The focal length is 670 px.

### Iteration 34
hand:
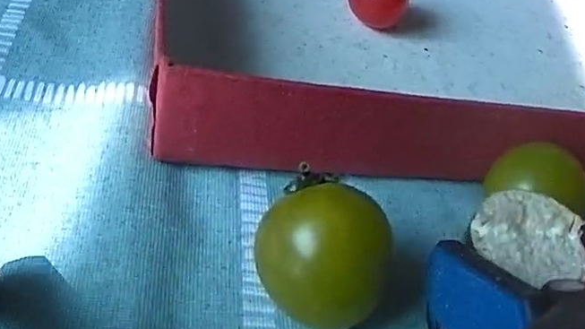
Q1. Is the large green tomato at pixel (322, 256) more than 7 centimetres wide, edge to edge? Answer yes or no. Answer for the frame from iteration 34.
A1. No


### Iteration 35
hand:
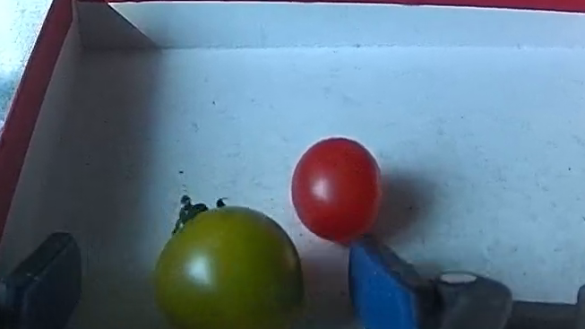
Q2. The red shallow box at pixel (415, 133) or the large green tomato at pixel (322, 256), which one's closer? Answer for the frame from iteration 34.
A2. The large green tomato

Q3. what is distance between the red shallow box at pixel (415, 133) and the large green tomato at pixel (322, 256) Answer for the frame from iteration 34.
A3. About 6.2 centimetres

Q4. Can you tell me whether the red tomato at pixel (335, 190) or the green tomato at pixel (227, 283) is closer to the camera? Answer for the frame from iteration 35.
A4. The green tomato

